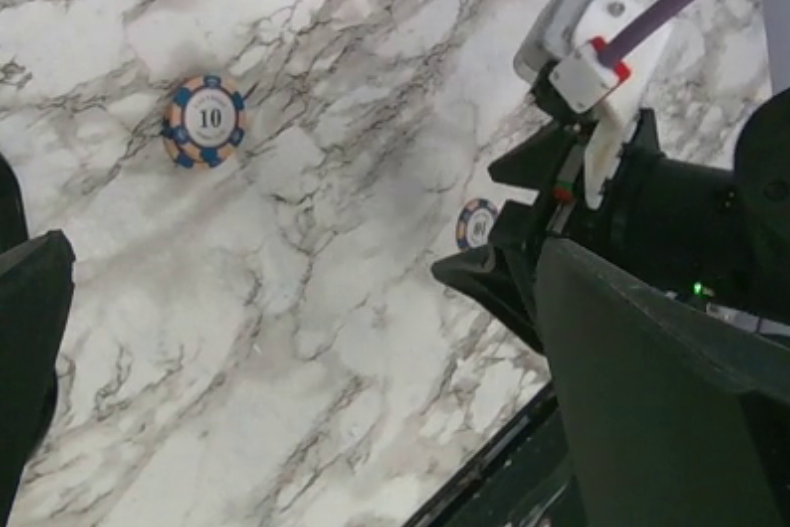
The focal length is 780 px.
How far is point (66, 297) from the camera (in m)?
0.151
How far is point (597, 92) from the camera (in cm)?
26.3
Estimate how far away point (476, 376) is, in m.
0.532
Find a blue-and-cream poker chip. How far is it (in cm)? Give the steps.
Pixel: (203, 122)
Endpoints: (204, 76), (204, 168)
Size in the image = 168 - 76 = 92 px
Physical size ≈ 4.4 cm
Distance = focal length × physical size / size in the image = 780 × 4.4 / 92 = 37.3 cm
